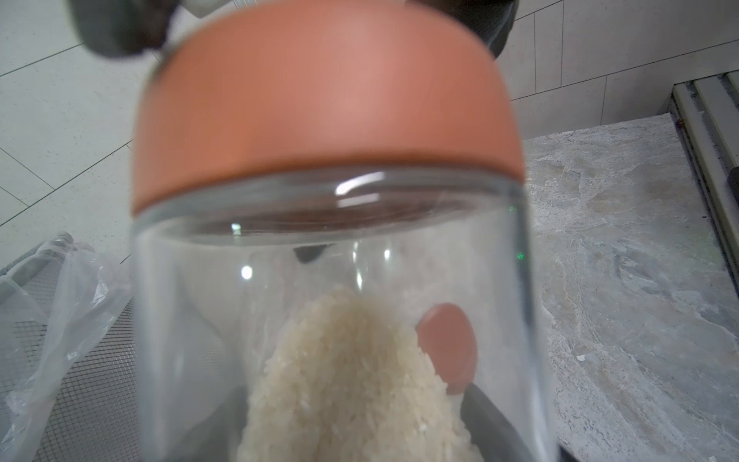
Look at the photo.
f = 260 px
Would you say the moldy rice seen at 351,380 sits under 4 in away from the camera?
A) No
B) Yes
B) Yes
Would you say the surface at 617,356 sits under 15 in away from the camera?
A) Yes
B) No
A) Yes
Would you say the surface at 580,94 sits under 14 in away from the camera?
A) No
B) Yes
A) No
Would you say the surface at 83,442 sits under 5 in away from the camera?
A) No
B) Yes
A) No
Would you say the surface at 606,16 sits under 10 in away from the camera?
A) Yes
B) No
B) No
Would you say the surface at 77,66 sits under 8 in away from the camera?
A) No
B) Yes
A) No
